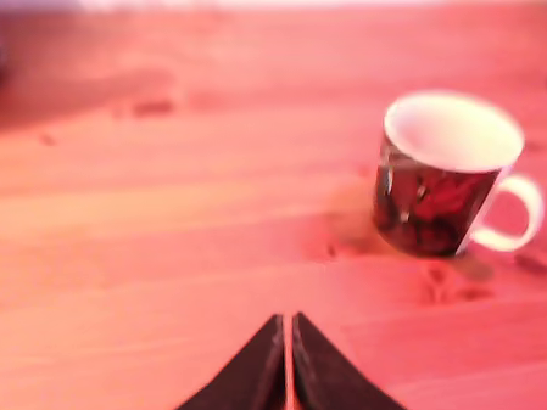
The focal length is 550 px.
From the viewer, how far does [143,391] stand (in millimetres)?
275

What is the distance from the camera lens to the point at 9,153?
40.4 centimetres

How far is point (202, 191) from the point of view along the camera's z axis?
39.1 centimetres

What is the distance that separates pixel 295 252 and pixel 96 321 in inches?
5.01

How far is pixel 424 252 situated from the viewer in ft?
1.176

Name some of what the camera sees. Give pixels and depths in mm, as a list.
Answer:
- table (176,217): 370 mm

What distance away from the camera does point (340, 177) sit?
417mm

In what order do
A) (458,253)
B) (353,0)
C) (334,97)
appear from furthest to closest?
(353,0) → (334,97) → (458,253)

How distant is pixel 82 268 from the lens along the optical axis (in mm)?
331

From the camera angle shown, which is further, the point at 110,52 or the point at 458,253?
the point at 110,52

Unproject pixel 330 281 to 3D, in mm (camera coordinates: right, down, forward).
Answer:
(35, 47, 339)

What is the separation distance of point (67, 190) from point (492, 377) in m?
0.290

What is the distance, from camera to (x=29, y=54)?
20.20 inches

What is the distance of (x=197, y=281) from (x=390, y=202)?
12.9 cm

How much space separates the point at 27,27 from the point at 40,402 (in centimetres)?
41.8

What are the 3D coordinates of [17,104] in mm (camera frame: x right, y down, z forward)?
(-210, -83, 452)

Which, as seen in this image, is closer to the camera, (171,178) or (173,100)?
(171,178)

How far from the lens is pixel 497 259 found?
364 mm
